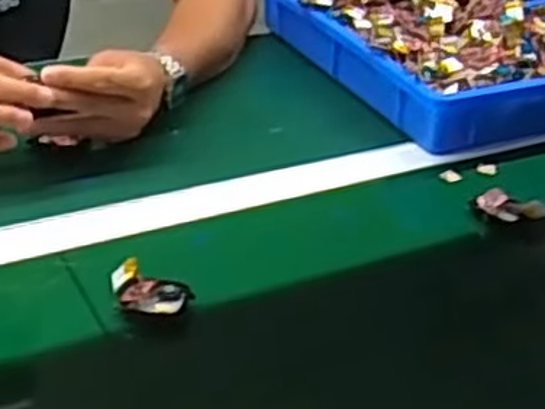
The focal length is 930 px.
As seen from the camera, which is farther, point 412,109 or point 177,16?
point 177,16

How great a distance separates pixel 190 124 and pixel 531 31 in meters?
0.34

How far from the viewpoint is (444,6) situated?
0.94m

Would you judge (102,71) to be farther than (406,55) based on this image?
No

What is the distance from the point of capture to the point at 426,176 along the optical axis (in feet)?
2.67

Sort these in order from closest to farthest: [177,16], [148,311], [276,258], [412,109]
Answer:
[148,311] < [276,258] < [412,109] < [177,16]

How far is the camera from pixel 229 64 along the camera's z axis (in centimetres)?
94.8

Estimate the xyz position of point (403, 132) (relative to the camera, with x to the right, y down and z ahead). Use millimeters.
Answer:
(120, -65, 849)

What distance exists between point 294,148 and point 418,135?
11.1cm

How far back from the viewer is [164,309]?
62.6 cm

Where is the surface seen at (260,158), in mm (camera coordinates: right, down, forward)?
(-10, -40, 811)

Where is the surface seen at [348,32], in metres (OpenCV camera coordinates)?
(0.074, -0.165, 0.896)

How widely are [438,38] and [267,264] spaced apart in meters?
0.34

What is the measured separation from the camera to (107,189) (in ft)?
2.50

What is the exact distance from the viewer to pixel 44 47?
106.6 cm

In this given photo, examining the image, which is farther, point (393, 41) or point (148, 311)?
point (393, 41)

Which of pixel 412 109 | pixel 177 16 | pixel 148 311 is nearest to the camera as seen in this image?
pixel 148 311

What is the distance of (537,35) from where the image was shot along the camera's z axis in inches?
35.26

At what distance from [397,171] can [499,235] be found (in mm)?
109

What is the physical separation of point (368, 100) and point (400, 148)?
0.275 ft

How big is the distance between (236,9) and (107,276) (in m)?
0.41

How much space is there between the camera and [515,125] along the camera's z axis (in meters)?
0.83

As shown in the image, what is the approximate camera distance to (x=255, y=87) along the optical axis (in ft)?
3.10
